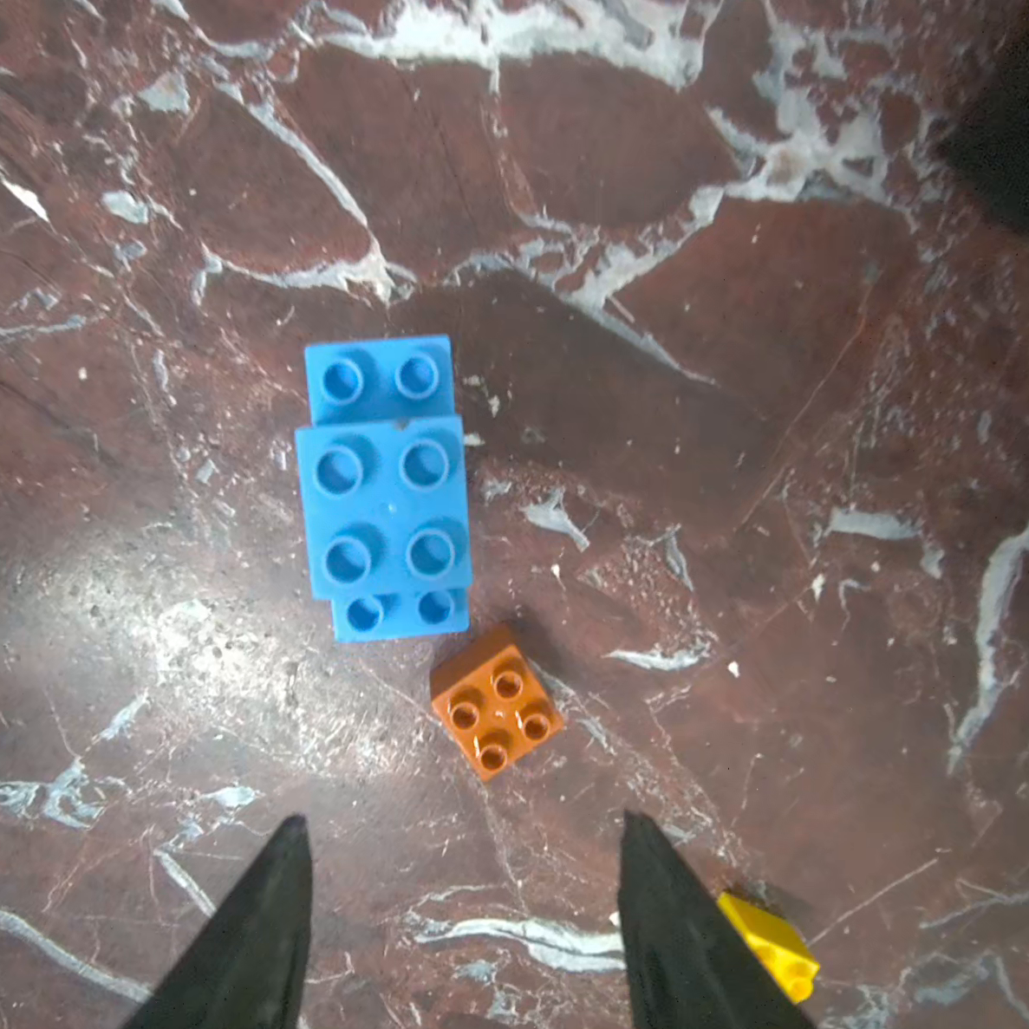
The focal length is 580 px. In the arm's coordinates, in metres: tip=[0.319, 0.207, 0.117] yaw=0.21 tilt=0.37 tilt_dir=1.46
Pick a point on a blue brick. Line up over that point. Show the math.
Blue brick: at (370, 380)
Where the gripper would land: (430, 632)
Gap right in the image ≈ -0.016 m
Gap up in the image ≈ 0.073 m
Image right, in the arm's axes = (cos(yaw), sin(yaw)) = (cos(0.21), sin(0.21)) = (0.978, 0.208)
Image up, in the arm's axes = (-sin(yaw), cos(yaw)) = (-0.208, 0.978)
Move = gap right × image right + gap up × image up = -0.016 × (0.978, 0.208) + 0.073 × (-0.208, 0.978) = (-0.031, 0.068) m
Goal = tip + move = (0.319, 0.207) + (-0.031, 0.068) = (0.288, 0.275) m
Length of the move = √((-0.031)² + 0.068²) = 0.075 m
Lined up already (within 0.02 m)? 0.075 ≥ 0.02, so no
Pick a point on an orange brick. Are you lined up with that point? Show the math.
Orange brick: at (498, 713)
Where the gripper would land: (430, 632)
Gap right in the image ≈ 0.021 m
Gap up in the image ≈ -0.019 m
Image right, in the arm's axes = (cos(yaw), sin(yaw)) = (cos(0.21), sin(0.21)) = (0.978, 0.208)
Image up, in the arm's axes = (-sin(yaw), cos(yaw)) = (-0.208, 0.978)
Move = gap right × image right + gap up × image up = 0.021 × (0.978, 0.208) + (-0.019) × (-0.208, 0.978) = (0.024, -0.014) m
Goal = tip + move = (0.319, 0.207) + (0.024, -0.014) = (0.343, 0.193) m
Length of the move = √(0.024² + (-0.014)²) = 0.028 m
Lined up (within 0.02 m)? 0.028 ≥ 0.02, so no
